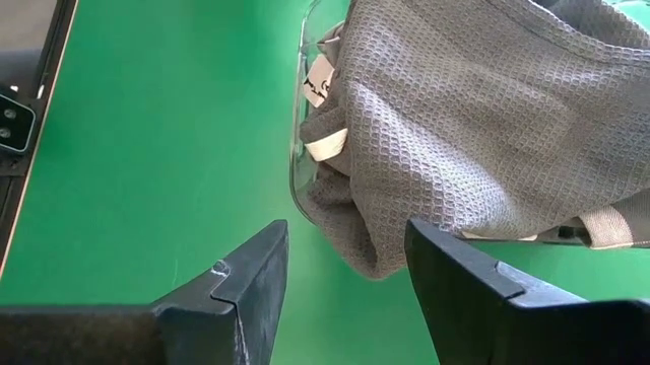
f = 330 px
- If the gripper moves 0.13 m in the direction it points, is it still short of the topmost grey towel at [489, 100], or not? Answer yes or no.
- no
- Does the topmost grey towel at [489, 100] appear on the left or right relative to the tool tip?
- right
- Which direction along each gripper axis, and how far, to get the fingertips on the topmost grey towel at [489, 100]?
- right by 0.079 m, up by 0.035 m and forward by 0.087 m
